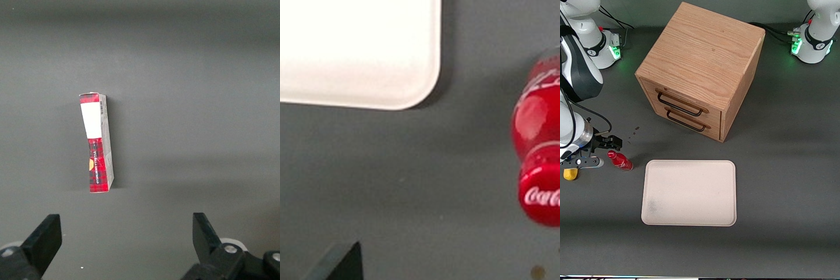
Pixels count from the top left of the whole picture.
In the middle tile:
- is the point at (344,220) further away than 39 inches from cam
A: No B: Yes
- A
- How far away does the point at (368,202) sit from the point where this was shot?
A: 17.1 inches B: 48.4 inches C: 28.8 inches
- A
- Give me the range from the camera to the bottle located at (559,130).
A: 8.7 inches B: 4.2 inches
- A
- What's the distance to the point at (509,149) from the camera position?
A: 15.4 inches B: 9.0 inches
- A
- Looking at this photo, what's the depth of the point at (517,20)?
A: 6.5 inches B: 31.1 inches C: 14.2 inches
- C
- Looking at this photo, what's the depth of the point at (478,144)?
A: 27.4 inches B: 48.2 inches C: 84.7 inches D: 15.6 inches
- D
